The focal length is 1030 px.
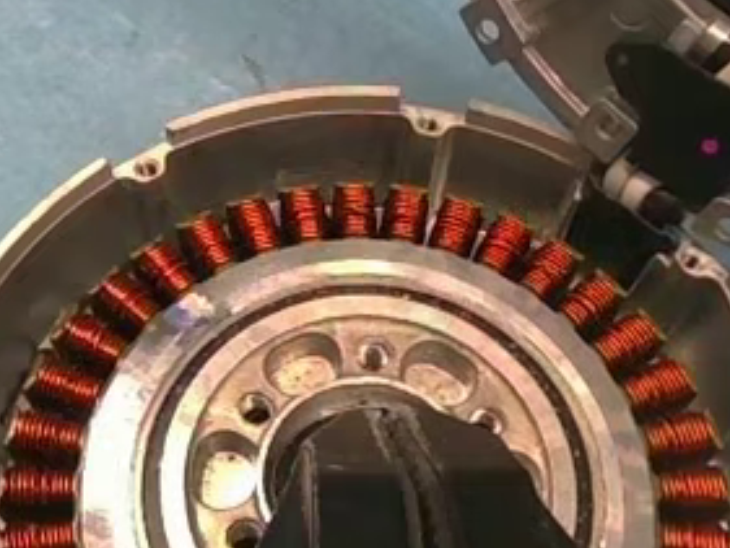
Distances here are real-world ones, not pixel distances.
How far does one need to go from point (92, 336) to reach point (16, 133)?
0.063m

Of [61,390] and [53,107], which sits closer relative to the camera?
[61,390]

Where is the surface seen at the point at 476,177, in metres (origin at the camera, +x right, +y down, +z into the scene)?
(0.013, -0.011, 0.127)

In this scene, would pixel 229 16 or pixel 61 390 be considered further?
pixel 229 16

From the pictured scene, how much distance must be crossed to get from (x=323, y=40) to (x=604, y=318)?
80 millimetres

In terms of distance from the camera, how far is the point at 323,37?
0.584 feet

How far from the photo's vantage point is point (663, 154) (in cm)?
11.4

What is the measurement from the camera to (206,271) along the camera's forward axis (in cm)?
12.0

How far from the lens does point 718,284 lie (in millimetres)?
117

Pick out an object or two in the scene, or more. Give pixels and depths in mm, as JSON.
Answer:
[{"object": "motor housing", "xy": [40, 484], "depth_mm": 108}]

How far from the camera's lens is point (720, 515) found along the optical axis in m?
0.113

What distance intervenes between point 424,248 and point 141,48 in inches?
3.07

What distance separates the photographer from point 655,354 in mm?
121

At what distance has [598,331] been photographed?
12.0cm

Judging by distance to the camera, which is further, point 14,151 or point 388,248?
point 14,151

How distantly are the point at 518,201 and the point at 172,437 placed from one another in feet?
0.165

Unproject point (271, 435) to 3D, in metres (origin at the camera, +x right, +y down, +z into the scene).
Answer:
(-0.010, 0.018, 0.111)

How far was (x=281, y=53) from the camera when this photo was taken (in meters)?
0.176
